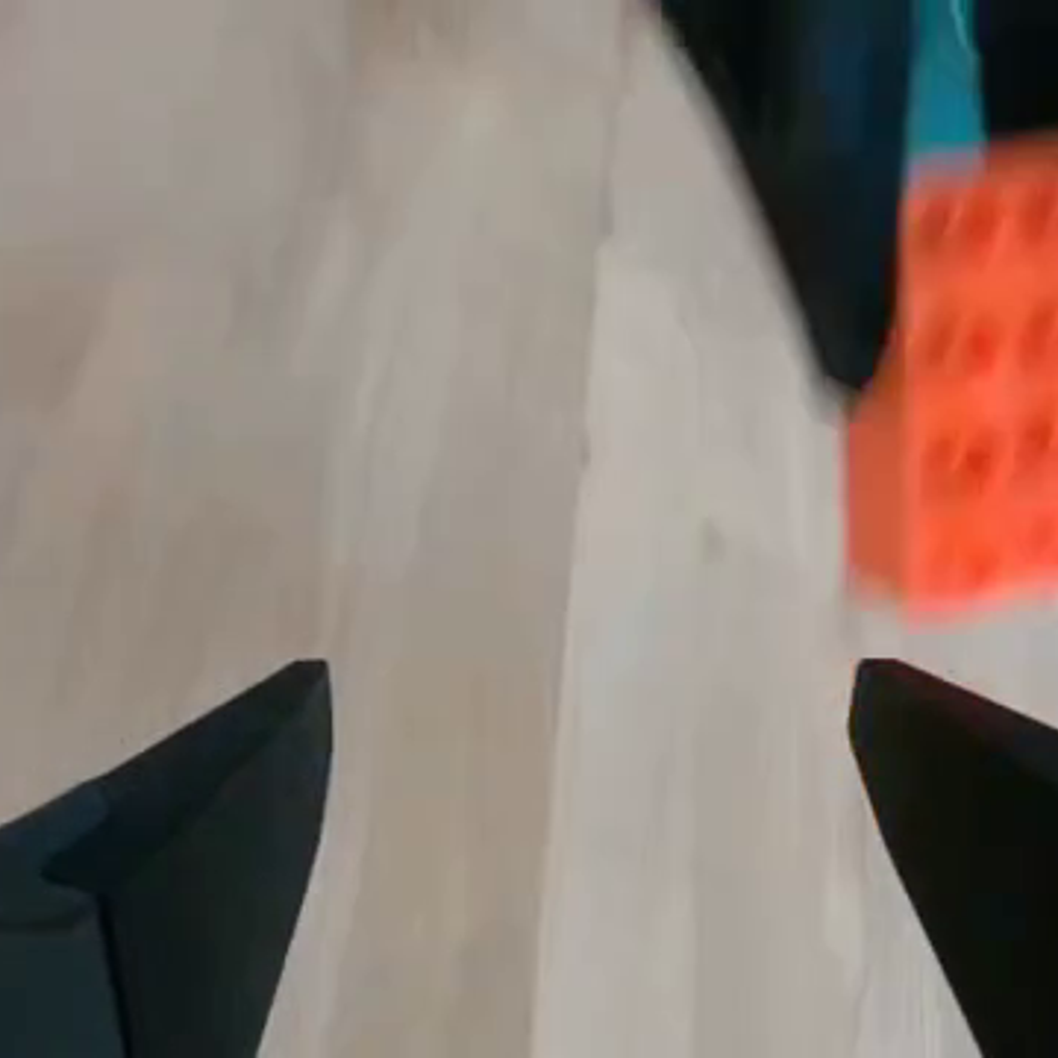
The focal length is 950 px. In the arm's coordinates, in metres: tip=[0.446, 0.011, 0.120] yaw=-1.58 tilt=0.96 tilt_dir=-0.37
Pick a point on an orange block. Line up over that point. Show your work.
Orange block: pixel (977, 424)
Spot straight below the gripper: (299, 866)
Gap right in the image: about 0.052 m
Gap up in the image: about 0.041 m
Image right, in the arm's axes = (cos(yaw), sin(yaw)) = (cos(-1.58), sin(-1.58)) = (-0.009, -1.000)
Image up, in the arm's axes = (-sin(yaw), cos(yaw)) = (1.000, -0.009)
Move = gap right * image right + gap up * image up = 0.052 * (-0.009, -1.000) + 0.041 * (1.000, -0.009) = (0.041, -0.052) m
New position = tip + move = (0.446, 0.011) + (0.041, -0.052) = (0.487, -0.041) m
Distance to move = sqrt(0.041^2 + (-0.052)^2) = 0.066 m
Already lined up (within 0.02 m)? 0.066 >= 0.02, so no
